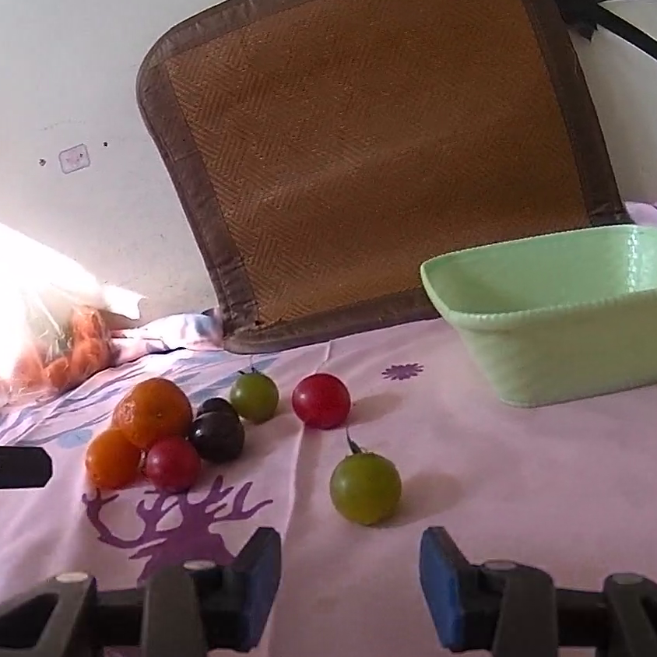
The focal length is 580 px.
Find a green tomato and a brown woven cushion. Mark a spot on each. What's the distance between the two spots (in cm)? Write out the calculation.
Green tomato: pixel (254, 394), depth ≈ 32.9 cm
Brown woven cushion: pixel (392, 106), depth ≈ 45.8 cm
Difference across the image ≈ 27.0 cm
Depth difference = 45.8 − 32.9 = 12.9 cm
Straight-line distance = √(difference across the image² + depth difference²) = √(27.0² + 12.9²) = 29.9 cm
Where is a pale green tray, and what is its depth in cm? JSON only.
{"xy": [561, 317], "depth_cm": 23.9}
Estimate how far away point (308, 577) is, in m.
0.206
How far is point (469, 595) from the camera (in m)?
0.094
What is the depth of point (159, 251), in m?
0.549
